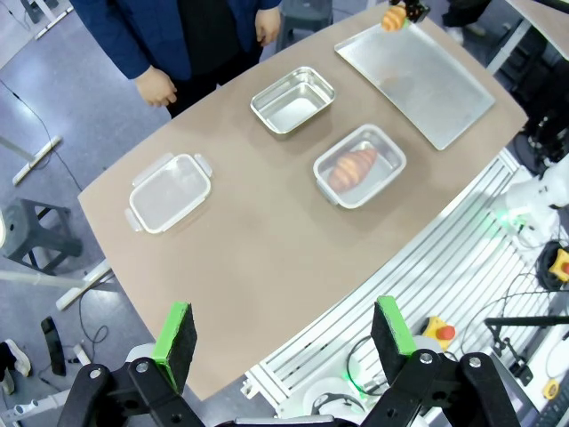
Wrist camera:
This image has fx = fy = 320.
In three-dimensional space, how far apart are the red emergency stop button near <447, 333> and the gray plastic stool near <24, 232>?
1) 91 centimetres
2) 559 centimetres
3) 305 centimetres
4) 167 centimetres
4)
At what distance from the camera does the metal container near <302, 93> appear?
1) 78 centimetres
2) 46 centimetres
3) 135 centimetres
1)
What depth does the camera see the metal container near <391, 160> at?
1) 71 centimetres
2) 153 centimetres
1)
